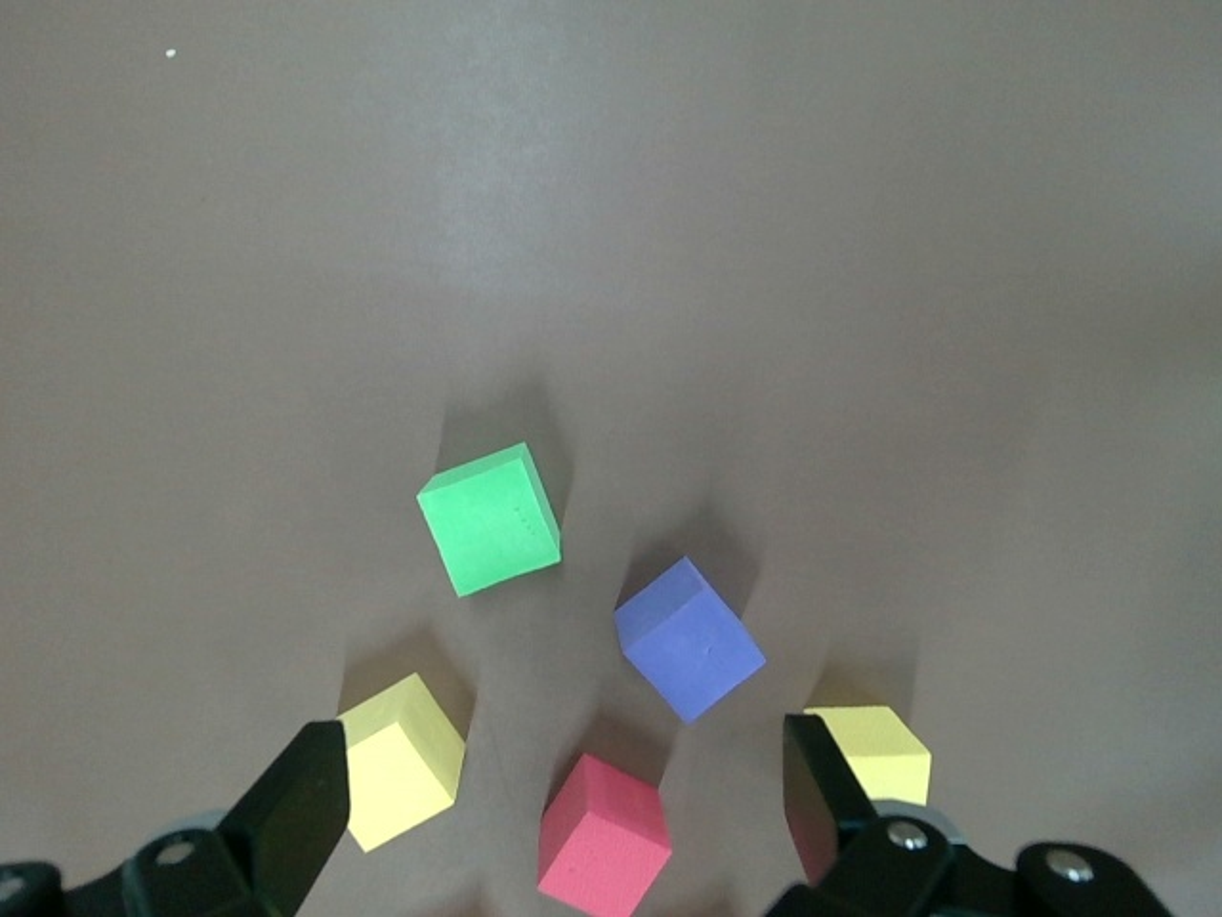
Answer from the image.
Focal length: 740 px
**Question:** Does moving the red block @ (604, 839) rightward, as the camera sees it, eat into the gap between it and the yellow foam cube @ (405, 749)?
**Answer:** no

**Question:** Suppose this photo were printed on window glass so it reads correctly from indoors. Seen from indoors, is the green cube @ (489, 516) to the right or left of the purple block @ (684, 640)?
**Answer:** left

**Question:** If this photo were mirrored by mistake, on which side of the green cube @ (489, 516) would the purple block @ (684, 640) appear, left or right?
**Answer:** left

